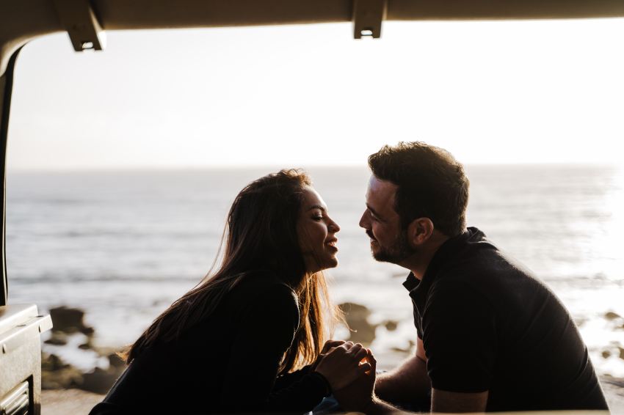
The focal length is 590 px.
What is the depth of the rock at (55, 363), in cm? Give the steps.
Opposite edges: (41, 362), (70, 365)
Physical size ≈ 33.1 cm
Size in the image = √((70 - 41)² + (365 - 362)²) = 29 px
Depth = focal length × physical size / size in the image = 590 × 33.1 / 29 = 673.4 cm
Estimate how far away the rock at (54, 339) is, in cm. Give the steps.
Opposite edges: (46, 339), (67, 342)
Physical size ≈ 29.8 cm
Size in the image = √((67 - 46)² + (342 - 339)²) = 21 px
Depth = focal length × physical size / size in the image = 590 × 29.8 / 21 = 837.2 cm
